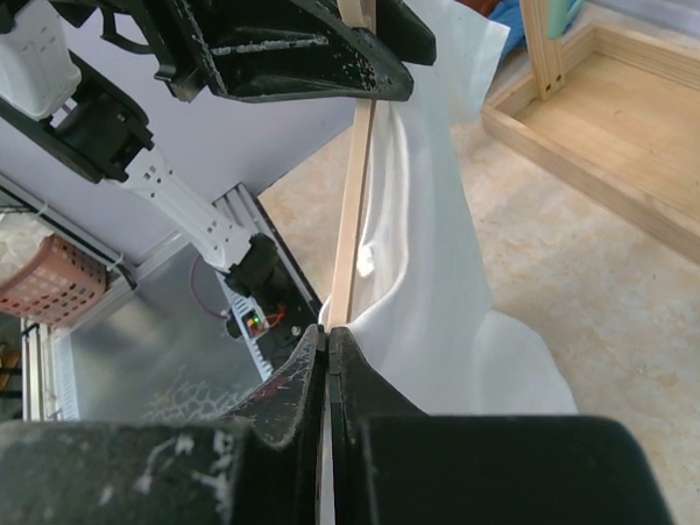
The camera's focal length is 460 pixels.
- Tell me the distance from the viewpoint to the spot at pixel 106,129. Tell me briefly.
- Looks like 46.0cm.
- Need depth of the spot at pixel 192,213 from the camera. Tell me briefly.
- 56.0cm, roughly.
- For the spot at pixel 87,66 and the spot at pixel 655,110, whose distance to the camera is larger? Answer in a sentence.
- It would be the spot at pixel 655,110.
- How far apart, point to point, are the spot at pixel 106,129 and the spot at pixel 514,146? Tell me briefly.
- About 56.8cm.
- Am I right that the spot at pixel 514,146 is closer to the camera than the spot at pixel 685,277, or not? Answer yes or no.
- no
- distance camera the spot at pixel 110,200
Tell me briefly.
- 83.6cm.
